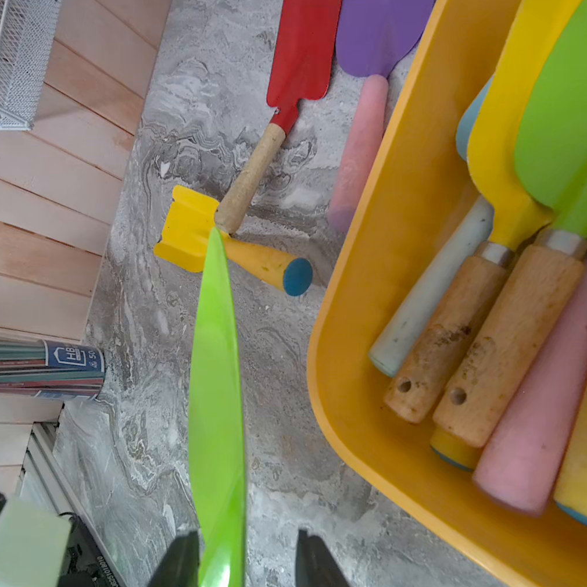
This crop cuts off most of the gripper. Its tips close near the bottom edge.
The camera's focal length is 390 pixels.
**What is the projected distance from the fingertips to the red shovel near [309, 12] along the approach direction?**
32.6 centimeters

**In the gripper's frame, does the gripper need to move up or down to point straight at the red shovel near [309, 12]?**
Up

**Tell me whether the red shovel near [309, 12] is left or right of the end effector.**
Right

